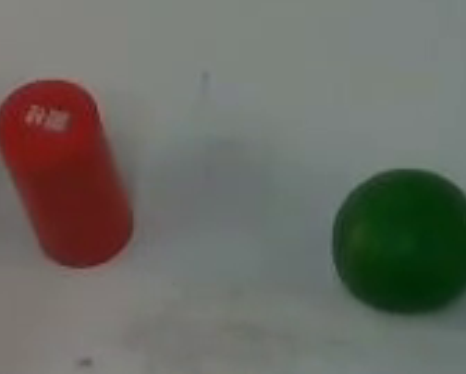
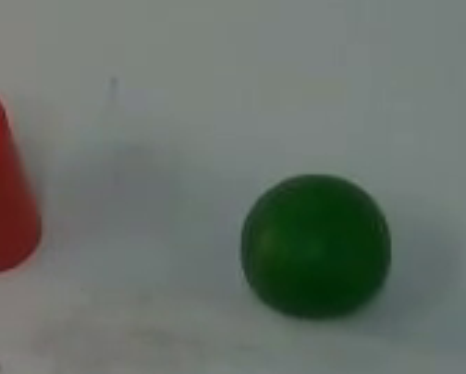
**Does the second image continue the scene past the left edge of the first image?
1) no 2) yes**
1

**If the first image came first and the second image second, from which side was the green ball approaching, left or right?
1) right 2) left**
1

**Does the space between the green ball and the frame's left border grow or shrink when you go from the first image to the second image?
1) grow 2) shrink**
2

